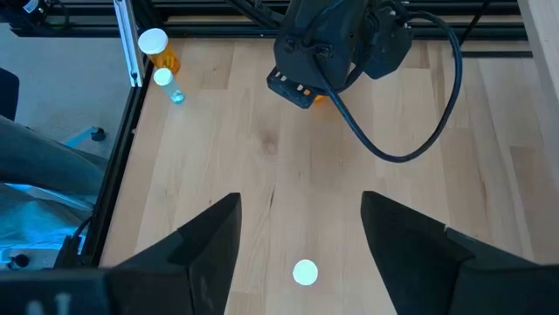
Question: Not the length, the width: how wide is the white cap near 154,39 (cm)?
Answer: 4.4 cm wide.

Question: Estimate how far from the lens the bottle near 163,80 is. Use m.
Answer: Roughly 0.416 m.

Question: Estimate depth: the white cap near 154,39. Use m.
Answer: It's roughly 0.435 m from the lens.

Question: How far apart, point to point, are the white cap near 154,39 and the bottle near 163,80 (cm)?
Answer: Estimated: 7.4 cm.

